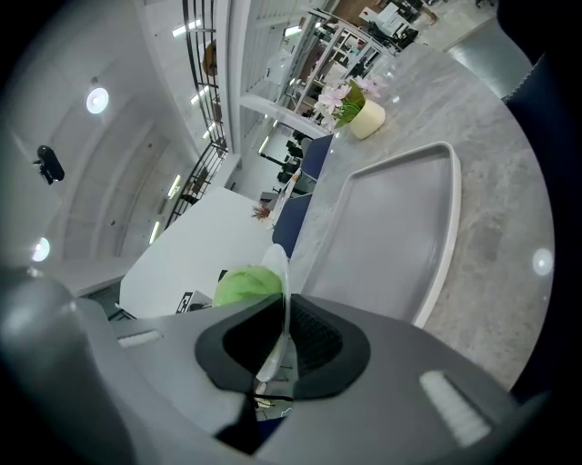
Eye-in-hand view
For this image, determine the depth of the spot at 379,118. Answer in feet. Just the number.
Answer:
1.0
For this image, determine the depth of the spot at 306,133. Answer in feet. Just the number.
Answer:
8.7
For this image, determine the depth of the spot at 183,253. Answer in feet. Just the number.
Answer:
8.4
For this image, determine the depth of the spot at 212,194. Answer in feet. Just the number.
Answer:
9.5
For this image, determine the depth of the spot at 340,242. Answer in feet. Just the number.
Answer:
1.0
